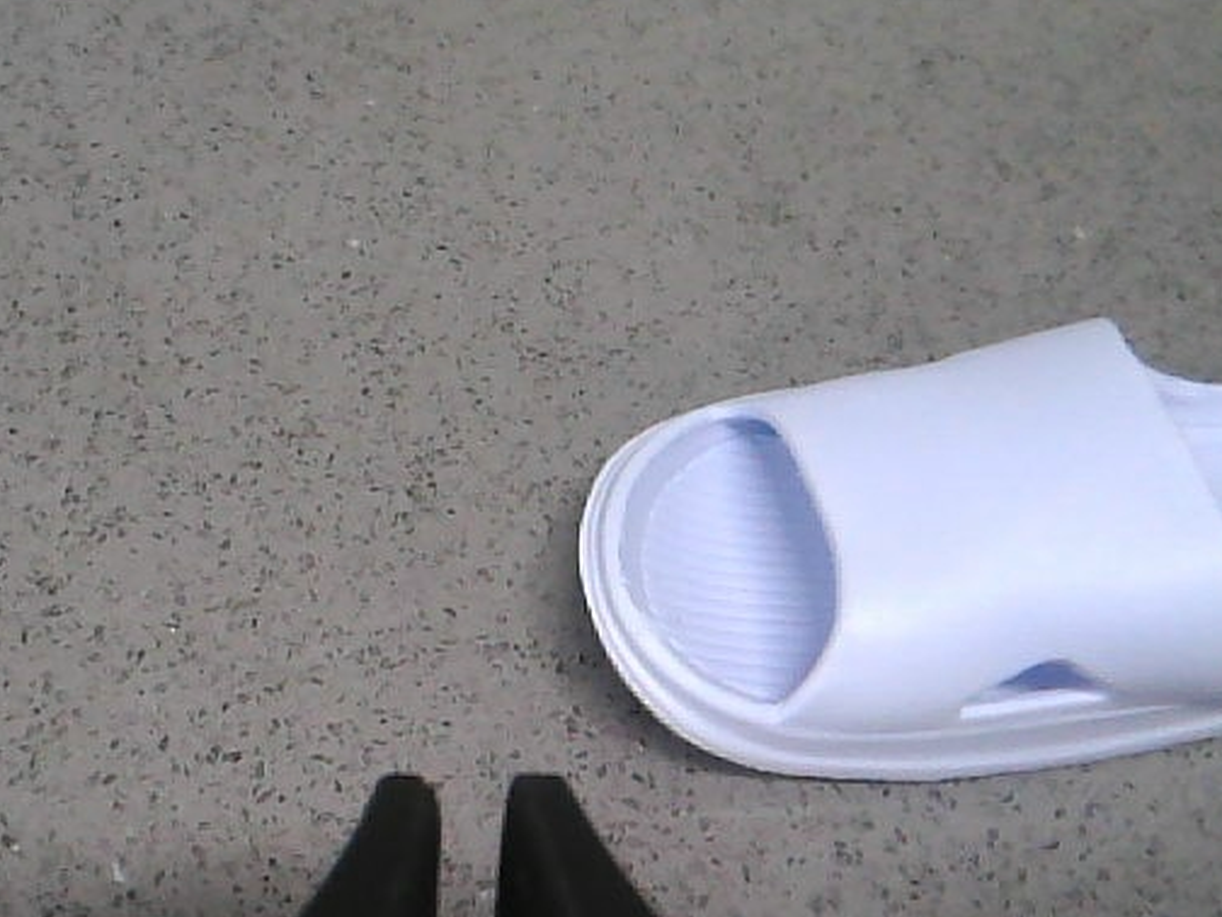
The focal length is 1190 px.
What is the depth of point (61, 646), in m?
0.266
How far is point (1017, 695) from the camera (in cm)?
24.6
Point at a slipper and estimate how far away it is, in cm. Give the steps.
Position in the image: (968, 564)
Edges: (896, 372), (968, 774)
Apparent span = √((968 − 896)² + (774 − 372)²) = 408 px
True span ≈ 8.9 cm
Distance = focal length × true span / apparent span = 1190 × 8.9 / 408 = 26.0 cm
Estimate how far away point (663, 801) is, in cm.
25.7
